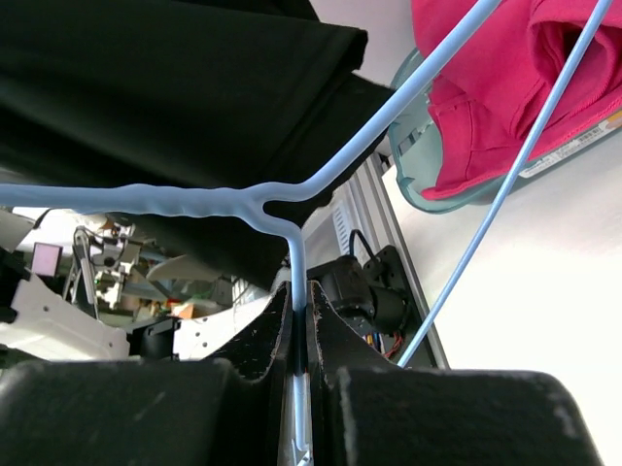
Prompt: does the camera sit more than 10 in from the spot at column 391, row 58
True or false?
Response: True

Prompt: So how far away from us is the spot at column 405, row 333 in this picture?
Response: 50.9 cm

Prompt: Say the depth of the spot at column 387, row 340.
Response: 52.7 cm

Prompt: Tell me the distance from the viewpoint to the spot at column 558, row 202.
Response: 38.8 cm

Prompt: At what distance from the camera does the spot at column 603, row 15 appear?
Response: 24.6 cm

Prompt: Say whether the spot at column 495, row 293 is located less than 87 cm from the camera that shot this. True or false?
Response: True

